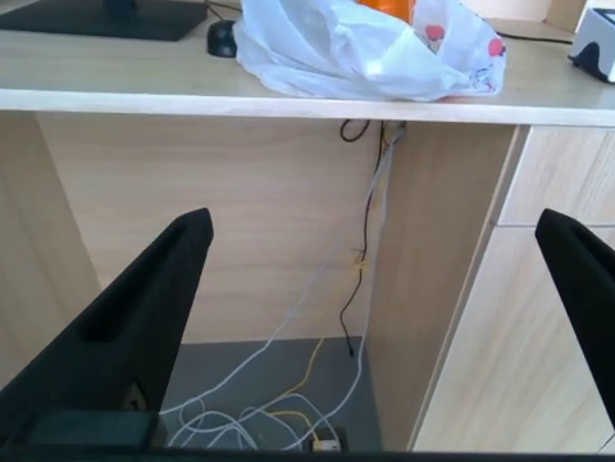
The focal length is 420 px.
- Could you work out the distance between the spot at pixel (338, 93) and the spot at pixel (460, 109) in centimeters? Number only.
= 12.1
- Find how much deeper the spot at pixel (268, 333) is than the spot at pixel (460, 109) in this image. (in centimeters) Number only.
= 89.2
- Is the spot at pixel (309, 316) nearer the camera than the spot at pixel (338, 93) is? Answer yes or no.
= No
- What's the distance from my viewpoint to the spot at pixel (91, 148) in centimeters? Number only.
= 91.7
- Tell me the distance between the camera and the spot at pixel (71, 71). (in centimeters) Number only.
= 44.3
